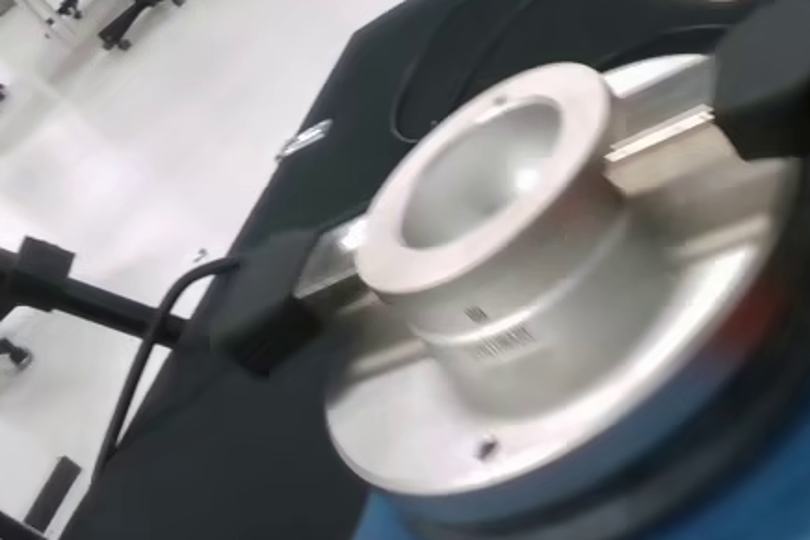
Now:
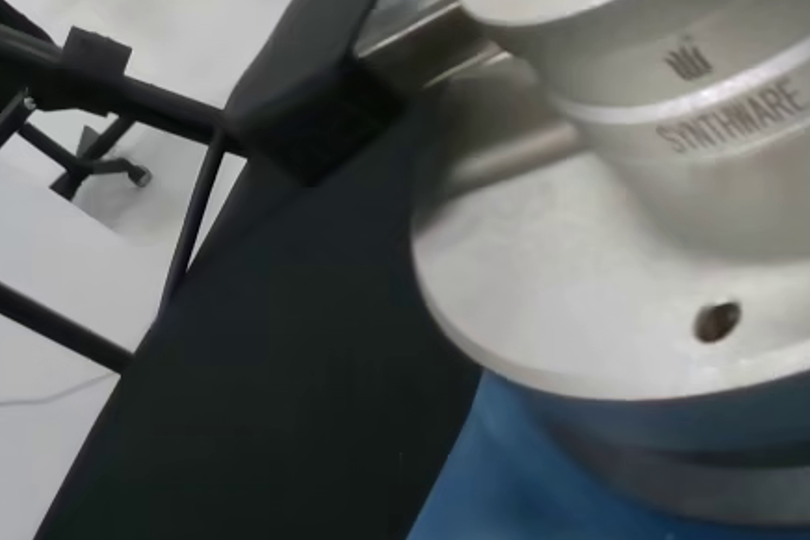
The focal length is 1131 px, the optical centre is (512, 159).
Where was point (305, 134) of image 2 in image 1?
[259, 344]
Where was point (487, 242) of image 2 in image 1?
[371, 411]
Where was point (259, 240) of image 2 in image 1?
[183, 418]
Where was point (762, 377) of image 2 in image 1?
[504, 475]
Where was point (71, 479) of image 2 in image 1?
out of view
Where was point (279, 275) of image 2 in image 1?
[202, 447]
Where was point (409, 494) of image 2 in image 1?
out of view
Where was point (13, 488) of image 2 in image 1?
out of view
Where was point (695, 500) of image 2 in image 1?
out of view
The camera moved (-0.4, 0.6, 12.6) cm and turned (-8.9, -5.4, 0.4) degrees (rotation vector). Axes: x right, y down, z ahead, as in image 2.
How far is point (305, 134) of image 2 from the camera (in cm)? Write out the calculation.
In image 1: (259, 344)
Lens distortion: small
Corrected for the turn = (259, 344) rotated by (8.9, 5.4, -0.4) degrees = (372, 166)
Disparity in x = 372 − 305 = 67 px
Pixels from centre = 372 − 512 = -140 px
Depth = (focal length × move right − pixels from centre × move ahead) ÷ disparity = (1131 × (-0.4) − (-140) × 12.6) ÷ 67 = (-452.4 − (-1764)) ÷ 67 = 1311.6 ÷ 67 = 19.6 cm
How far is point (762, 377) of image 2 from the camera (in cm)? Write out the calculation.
In image 1: (504, 475)
Lens distortion: small
Corrected for the turn = (504, 475) rotated by (8.9, 5.4, -0.4) degrees = (611, 292)
Disparity in x = 611 − 762 = -151 px
Pixels from centre = 611 − 512 = 99 px
Depth = (focal length × move right − pixels from centre × move ahead) ÷ disparity = (1131 × (-0.4) − 99 × 12.6) ÷ (-151) = (-452.4 − 1247.4) ÷ (-151) = -1699.8 ÷ (-151) = 11.3 cm
